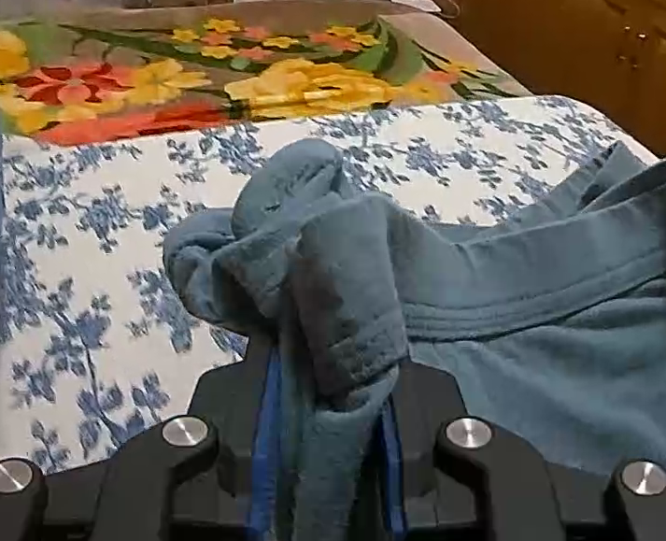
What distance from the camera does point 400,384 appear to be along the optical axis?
0.302 feet

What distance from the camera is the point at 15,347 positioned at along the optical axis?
0.252 m

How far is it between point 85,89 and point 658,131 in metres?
1.374

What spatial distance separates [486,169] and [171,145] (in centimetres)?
22.7

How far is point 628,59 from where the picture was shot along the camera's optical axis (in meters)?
1.350

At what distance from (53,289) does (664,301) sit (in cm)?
27.8

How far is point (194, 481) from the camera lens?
7.4 cm

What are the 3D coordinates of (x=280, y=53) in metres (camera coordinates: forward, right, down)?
(1.163, -0.112, -0.457)

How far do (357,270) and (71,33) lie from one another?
1.287 meters

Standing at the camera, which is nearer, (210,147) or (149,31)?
(210,147)

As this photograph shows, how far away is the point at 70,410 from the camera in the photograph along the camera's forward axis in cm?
23.4

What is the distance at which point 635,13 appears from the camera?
128.5cm

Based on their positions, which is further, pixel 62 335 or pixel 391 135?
pixel 391 135

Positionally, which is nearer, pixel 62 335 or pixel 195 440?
pixel 195 440

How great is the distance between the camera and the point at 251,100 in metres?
0.985

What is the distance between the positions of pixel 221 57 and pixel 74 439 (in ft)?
3.412

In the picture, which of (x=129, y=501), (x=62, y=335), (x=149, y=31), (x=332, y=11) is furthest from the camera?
(x=332, y=11)

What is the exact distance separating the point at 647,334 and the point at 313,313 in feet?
0.340

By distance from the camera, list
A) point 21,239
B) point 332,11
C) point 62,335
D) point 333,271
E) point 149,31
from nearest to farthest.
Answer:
point 333,271 < point 62,335 < point 21,239 < point 149,31 < point 332,11

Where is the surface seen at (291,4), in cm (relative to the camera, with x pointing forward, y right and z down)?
(138.9, -10.8, -68.8)

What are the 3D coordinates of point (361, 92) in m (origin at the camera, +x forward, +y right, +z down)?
(1.065, 0.054, -0.337)

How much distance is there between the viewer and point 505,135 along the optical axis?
451 mm

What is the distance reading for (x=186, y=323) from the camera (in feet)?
0.917
